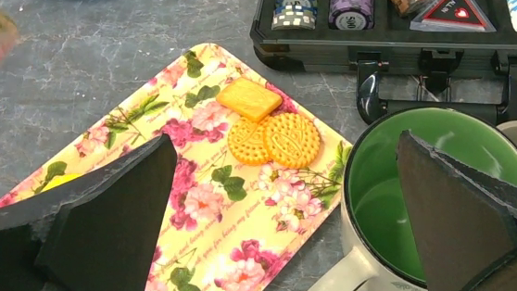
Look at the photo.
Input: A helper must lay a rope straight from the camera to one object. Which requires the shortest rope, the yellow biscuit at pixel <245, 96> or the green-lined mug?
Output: the green-lined mug
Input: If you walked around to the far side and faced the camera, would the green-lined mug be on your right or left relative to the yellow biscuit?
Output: left
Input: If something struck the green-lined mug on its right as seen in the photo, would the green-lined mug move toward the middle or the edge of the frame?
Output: the middle
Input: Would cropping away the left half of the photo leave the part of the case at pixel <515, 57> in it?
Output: yes
